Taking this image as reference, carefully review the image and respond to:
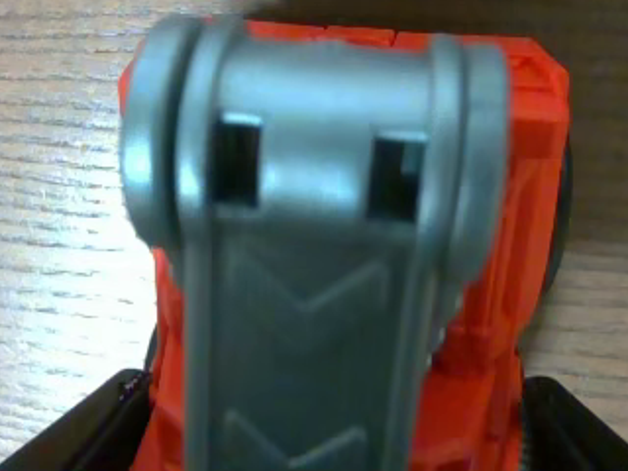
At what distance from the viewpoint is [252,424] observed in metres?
0.066

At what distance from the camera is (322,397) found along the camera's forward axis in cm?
6.4

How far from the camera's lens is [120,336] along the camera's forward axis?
0.146 meters

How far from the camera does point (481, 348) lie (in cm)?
7.8

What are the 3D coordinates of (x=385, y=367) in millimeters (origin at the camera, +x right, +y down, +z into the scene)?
(7, 13, 63)

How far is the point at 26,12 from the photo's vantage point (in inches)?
4.69

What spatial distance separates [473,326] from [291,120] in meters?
0.036

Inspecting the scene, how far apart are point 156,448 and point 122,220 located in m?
0.064

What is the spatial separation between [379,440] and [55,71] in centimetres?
9.7

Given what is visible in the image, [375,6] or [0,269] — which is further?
[0,269]

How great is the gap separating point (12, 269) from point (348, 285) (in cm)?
10.8

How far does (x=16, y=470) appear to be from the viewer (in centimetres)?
6.5

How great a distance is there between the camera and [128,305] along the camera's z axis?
0.142 meters

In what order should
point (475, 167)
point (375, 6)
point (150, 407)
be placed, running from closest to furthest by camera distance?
point (475, 167)
point (150, 407)
point (375, 6)

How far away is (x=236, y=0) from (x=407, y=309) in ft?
0.244

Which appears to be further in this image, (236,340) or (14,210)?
(14,210)

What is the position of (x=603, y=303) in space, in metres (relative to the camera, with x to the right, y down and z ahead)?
(0.057, 0.013, 0.125)

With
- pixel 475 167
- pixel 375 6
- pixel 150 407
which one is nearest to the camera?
pixel 475 167

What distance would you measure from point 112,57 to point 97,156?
20 millimetres

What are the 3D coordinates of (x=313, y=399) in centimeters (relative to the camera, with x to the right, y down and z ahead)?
(0.0, 1.6, 6.4)

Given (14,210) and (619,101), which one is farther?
(14,210)

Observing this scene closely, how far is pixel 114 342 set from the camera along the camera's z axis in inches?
5.77

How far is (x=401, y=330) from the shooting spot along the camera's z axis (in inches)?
2.44
